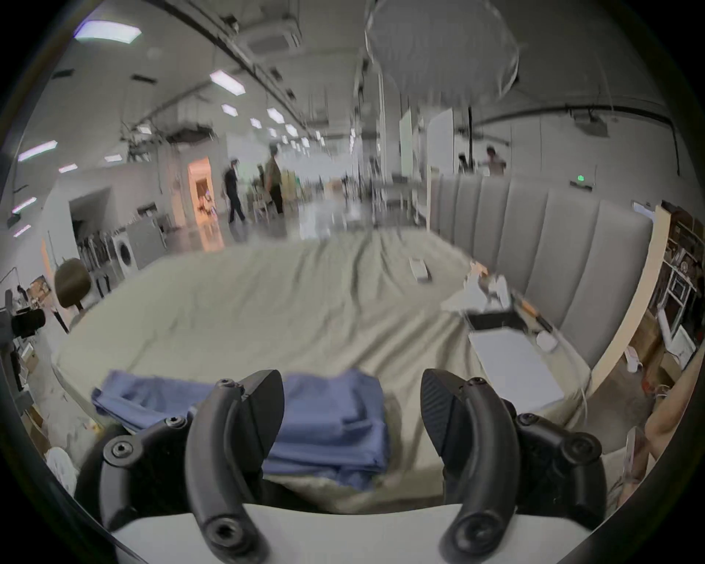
Question: Work out how far the spot at pixel (314, 443) is from the camera's viewpoint. A rough figure will do.
Answer: 210 mm

Question: Distance from the spot at pixel (271, 344) to the spot at pixel (247, 277)? A rough figure will do.
Answer: 410 mm

Question: Camera-to-spot at pixel (247, 277) range? A rough figure will do.
Answer: 735 mm

Question: For the spot at pixel (206, 326) and the spot at pixel (345, 434), whose distance to the camera is larger?
Answer: the spot at pixel (206, 326)

